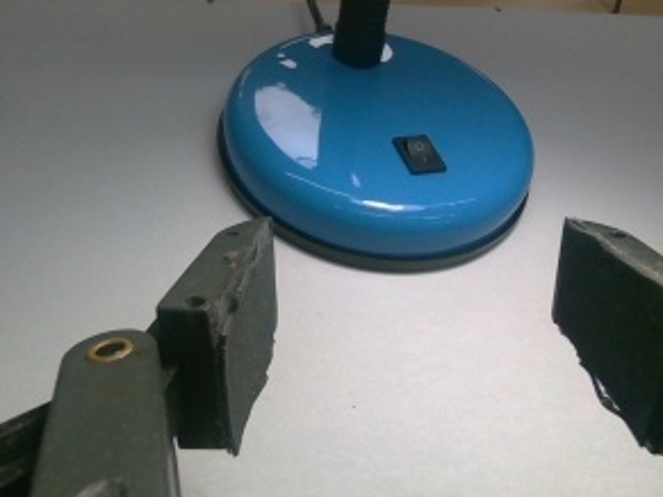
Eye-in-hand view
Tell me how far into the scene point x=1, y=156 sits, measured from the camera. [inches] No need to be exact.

Around 8 inches

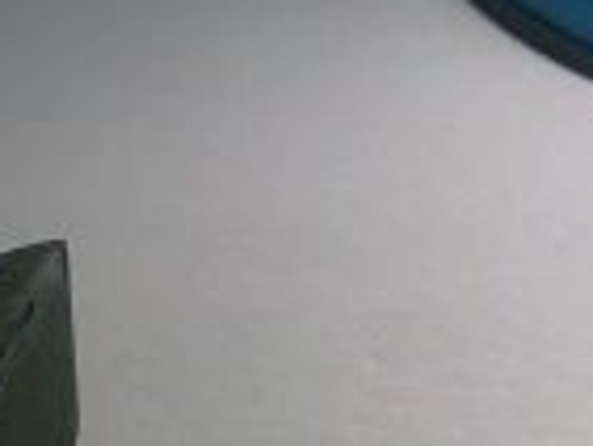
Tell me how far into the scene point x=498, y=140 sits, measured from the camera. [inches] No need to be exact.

Around 8 inches

